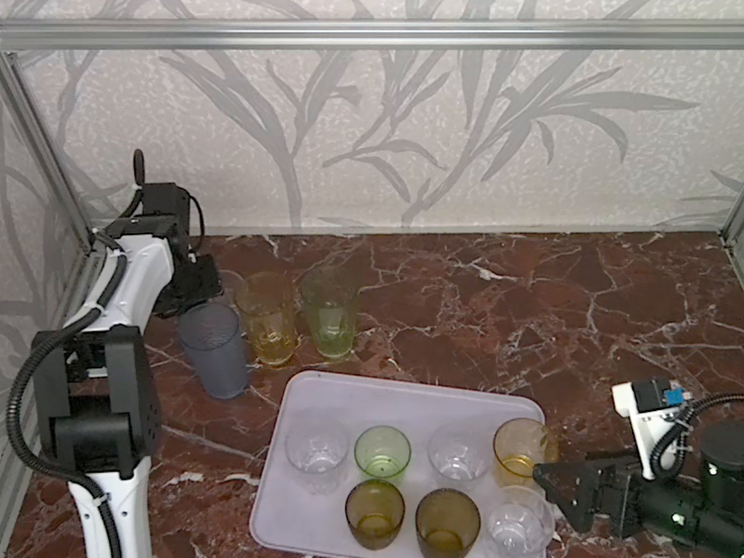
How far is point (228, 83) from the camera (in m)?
1.05
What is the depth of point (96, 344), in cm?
62.7
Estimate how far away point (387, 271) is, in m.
1.19
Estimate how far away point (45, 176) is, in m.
1.14
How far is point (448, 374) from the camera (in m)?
1.06
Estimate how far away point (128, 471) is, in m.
0.62
